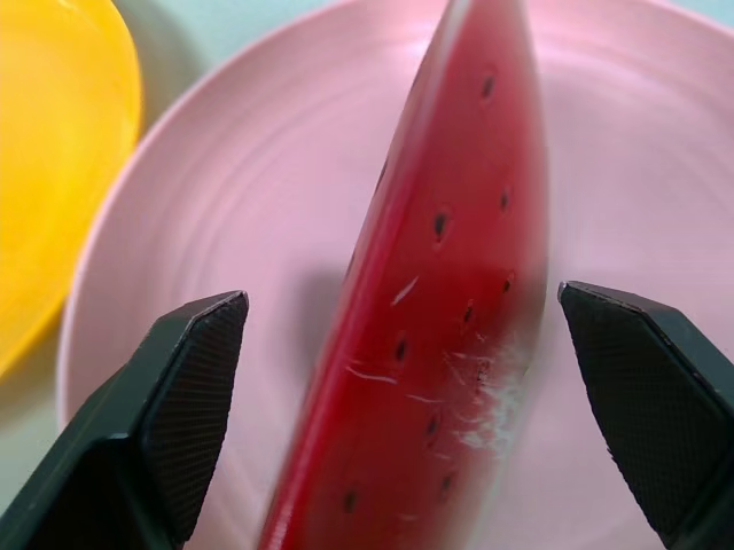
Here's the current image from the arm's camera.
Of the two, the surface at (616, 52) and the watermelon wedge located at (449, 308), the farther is the surface at (616, 52).
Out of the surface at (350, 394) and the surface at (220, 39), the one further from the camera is the surface at (220, 39).
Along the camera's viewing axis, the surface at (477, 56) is 7.9 cm out.
